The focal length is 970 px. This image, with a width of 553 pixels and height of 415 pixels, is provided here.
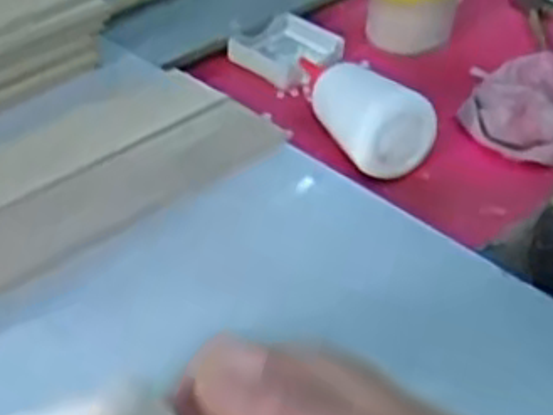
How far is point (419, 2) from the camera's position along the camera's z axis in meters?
0.805

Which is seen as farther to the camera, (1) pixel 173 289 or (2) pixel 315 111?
(2) pixel 315 111

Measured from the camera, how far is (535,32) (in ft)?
2.931

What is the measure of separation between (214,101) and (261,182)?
3.99 inches

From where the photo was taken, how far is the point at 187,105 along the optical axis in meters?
0.701

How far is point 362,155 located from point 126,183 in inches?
6.87

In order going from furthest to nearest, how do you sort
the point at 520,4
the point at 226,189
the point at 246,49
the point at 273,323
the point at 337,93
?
the point at 520,4 → the point at 246,49 → the point at 337,93 → the point at 226,189 → the point at 273,323

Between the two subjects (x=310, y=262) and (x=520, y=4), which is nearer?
(x=310, y=262)

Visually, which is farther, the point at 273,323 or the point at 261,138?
the point at 261,138

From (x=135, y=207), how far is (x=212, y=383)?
26.7cm

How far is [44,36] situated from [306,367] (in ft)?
1.550

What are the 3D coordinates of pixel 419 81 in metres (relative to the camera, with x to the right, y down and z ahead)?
(0.124, -0.109, 0.834)

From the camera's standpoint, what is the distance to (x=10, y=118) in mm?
693

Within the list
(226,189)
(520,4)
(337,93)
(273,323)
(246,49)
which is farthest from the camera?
(520,4)

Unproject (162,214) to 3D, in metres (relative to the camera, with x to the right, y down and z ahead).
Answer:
(-0.069, 0.004, 0.585)

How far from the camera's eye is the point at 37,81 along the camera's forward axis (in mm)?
720

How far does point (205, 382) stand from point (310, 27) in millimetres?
547

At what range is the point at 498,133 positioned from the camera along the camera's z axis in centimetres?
71.6

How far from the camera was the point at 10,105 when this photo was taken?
0.704m

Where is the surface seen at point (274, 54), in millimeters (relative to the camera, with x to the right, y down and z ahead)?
(-1, -130, 818)

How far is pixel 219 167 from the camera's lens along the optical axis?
63.5cm

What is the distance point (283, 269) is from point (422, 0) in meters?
0.336

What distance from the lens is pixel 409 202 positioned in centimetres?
67.6
